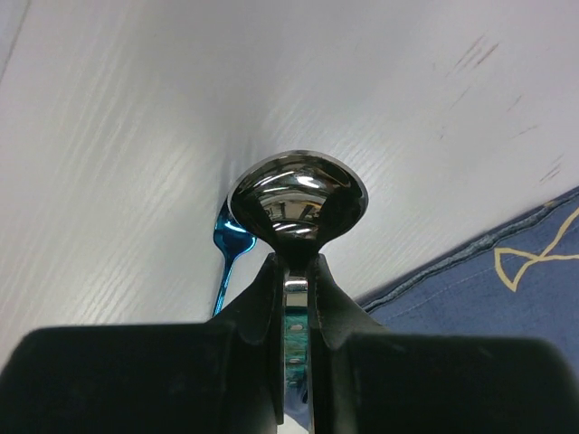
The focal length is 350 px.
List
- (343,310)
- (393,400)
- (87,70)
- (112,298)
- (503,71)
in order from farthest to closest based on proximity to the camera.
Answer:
(112,298), (503,71), (87,70), (343,310), (393,400)

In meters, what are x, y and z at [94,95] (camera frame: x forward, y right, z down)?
(0.152, -0.087, -0.053)

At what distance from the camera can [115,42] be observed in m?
0.144

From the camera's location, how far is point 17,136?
0.514 feet

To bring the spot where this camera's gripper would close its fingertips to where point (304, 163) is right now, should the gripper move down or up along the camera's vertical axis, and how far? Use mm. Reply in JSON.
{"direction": "up", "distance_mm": 39}

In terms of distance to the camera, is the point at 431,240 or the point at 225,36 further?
the point at 431,240

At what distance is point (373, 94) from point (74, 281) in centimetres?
19.1

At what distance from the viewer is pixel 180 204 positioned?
0.603ft

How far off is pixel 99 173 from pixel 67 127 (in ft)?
0.079

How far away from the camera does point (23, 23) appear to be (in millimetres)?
136

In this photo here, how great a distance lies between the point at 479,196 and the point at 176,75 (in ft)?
0.577

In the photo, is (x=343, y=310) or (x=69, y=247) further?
(x=69, y=247)

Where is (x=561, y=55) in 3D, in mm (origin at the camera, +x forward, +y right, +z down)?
(172, 131, -80)

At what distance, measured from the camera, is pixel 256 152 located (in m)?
0.175

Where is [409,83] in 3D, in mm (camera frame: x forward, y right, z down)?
(168, 55, -64)

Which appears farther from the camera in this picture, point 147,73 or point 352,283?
point 352,283

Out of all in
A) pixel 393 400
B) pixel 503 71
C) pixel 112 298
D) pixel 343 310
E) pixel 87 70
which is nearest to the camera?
pixel 393 400

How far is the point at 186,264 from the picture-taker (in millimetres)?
203

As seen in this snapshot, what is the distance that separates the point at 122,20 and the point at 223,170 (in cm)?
7.5

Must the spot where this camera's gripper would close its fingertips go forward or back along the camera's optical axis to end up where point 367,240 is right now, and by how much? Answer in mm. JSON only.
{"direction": "forward", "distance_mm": 62}

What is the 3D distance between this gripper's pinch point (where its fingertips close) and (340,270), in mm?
78

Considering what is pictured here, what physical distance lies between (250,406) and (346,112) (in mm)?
146

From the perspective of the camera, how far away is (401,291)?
235 millimetres

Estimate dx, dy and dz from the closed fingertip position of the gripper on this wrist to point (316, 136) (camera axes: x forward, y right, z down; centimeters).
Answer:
(2.6, 1.0, -5.9)

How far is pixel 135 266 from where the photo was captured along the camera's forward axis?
199 millimetres

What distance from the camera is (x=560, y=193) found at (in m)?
0.214

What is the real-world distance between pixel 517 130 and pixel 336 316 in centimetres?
16.9
